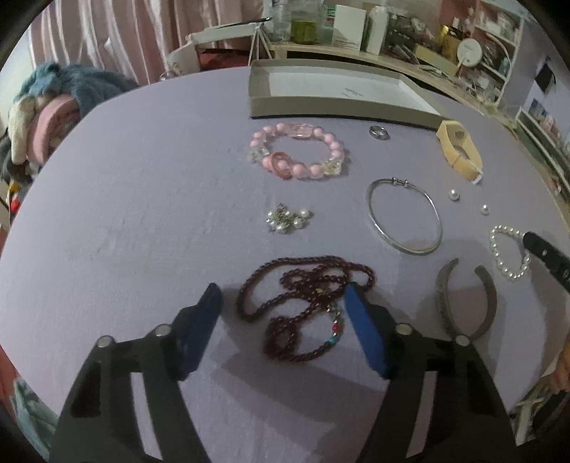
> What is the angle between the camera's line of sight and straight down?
31 deg
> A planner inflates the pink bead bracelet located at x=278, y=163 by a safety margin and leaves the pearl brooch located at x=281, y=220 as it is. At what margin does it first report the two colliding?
25 millimeters
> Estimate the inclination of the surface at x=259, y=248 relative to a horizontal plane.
0 deg
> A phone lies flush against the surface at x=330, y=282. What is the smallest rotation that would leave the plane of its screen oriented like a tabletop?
1 deg
